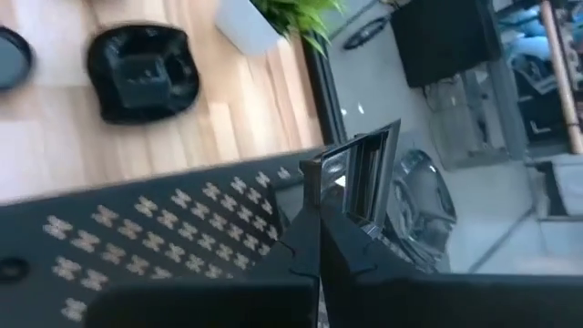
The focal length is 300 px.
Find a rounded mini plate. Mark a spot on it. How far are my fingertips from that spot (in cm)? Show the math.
Where the fingertips would meet: pixel (317, 216), depth ≈ 10.9 cm
Rounded mini plate: pixel (16, 56), depth ≈ 20.8 cm
Forward = object depth - fingertip depth = 20.8 - 10.9 = 9.9 cm
Right of the fingertips ≈ -20.4 cm
Down from the fingertips ≈ -9.6 cm
Straight-line distance = √(forward² + right² + down²) = √(9.9² + (-20.4)² + (-9.6)²) = 24.6 cm
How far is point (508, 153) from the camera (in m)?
2.25
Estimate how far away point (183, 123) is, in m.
0.29
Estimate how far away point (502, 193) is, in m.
3.21
